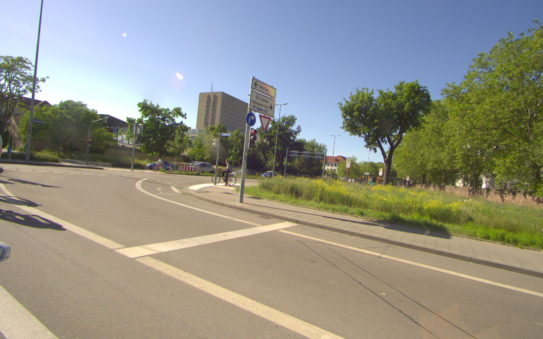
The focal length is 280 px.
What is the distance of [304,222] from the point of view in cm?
954

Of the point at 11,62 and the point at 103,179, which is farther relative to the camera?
the point at 11,62

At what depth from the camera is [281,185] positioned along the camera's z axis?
612 inches

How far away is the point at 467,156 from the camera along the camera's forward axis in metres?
39.7

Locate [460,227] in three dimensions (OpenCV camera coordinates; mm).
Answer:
(7089, 1828, 10513)

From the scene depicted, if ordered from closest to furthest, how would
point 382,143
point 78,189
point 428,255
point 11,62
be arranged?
point 428,255 < point 78,189 < point 382,143 < point 11,62

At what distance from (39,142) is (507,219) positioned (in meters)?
59.1

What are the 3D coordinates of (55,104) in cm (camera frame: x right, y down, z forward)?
(-3098, -991, 3976)

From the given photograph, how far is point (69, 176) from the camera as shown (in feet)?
49.2

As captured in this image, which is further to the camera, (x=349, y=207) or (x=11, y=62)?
(x=11, y=62)

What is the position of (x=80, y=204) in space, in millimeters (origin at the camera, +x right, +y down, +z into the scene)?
(-5546, 767, 8049)

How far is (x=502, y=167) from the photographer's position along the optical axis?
28.5 metres

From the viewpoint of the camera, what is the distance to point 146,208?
8.95 metres

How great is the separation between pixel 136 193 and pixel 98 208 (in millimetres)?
4327

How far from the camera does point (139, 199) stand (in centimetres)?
1059

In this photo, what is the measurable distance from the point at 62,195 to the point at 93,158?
130ft

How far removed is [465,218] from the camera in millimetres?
11163

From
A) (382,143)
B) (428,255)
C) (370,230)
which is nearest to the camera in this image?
(428,255)

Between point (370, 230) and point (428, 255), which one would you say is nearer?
point (428, 255)

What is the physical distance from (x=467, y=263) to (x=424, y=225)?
3.69 m

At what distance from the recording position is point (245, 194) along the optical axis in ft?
49.5

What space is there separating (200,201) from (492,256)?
33.3 ft

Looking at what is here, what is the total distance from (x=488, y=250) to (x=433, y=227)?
7.55 ft
